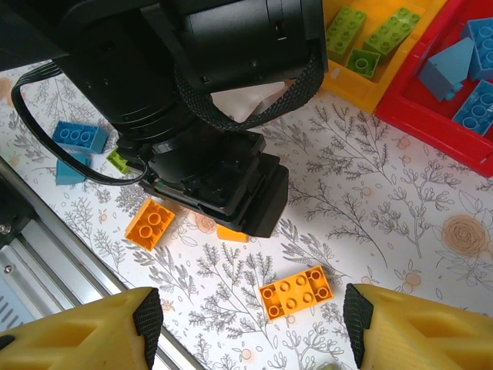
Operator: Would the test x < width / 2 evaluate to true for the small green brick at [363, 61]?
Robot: No.
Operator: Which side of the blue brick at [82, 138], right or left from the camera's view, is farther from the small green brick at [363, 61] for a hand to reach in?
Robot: Left.
